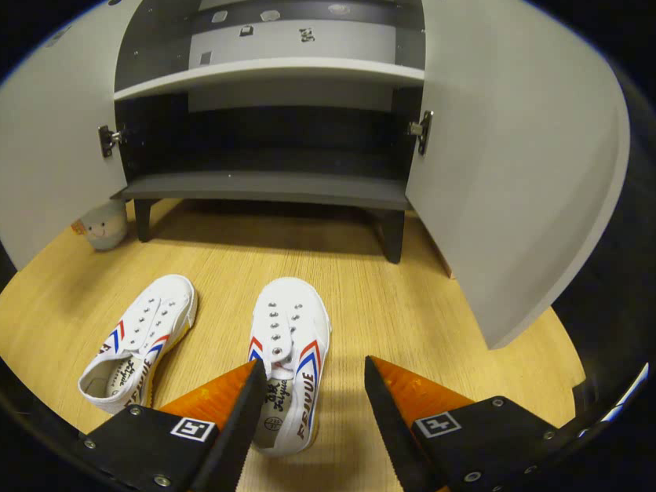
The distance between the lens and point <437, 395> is 9 cm.
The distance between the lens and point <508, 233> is 13 cm.
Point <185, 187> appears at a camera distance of 31 cm.
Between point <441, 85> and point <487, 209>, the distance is 17 cm.
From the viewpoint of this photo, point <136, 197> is 30 cm away.
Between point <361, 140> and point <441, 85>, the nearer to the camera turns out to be point <441, 85>.
